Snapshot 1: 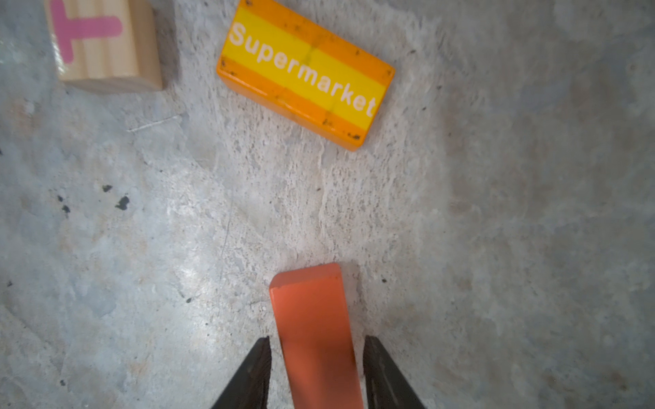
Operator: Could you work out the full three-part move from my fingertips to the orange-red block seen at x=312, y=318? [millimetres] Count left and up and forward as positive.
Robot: [+0, +14, +4]
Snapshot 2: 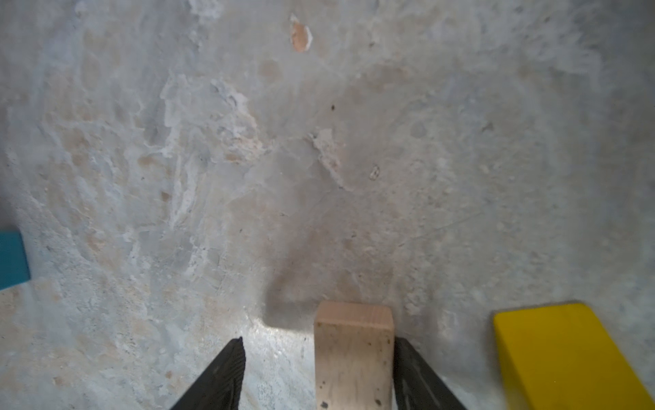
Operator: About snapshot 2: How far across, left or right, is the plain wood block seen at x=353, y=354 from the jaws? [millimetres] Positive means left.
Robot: -15
